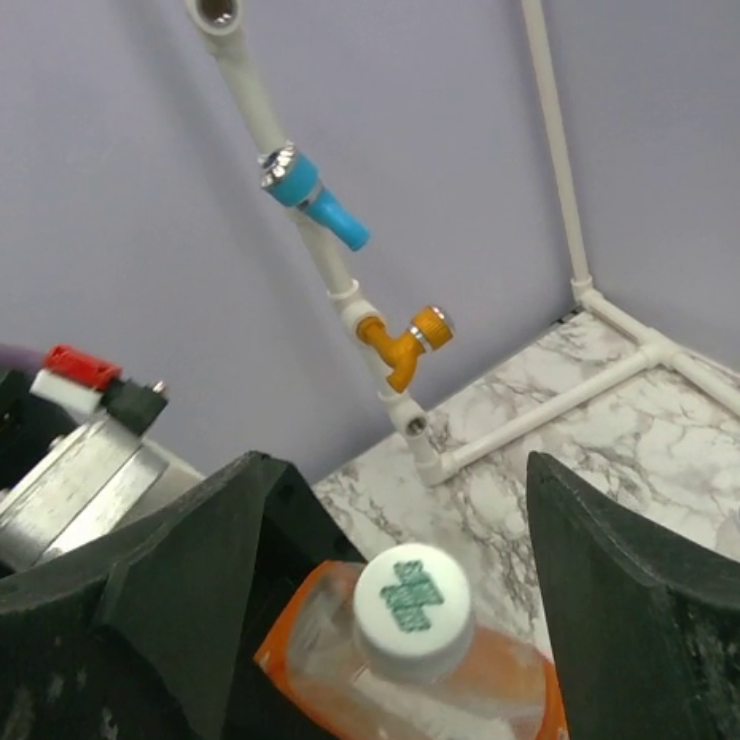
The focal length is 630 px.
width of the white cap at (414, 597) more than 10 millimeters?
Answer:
Yes
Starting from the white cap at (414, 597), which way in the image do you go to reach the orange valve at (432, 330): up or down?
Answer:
up
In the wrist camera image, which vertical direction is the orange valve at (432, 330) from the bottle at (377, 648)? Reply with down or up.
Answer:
up
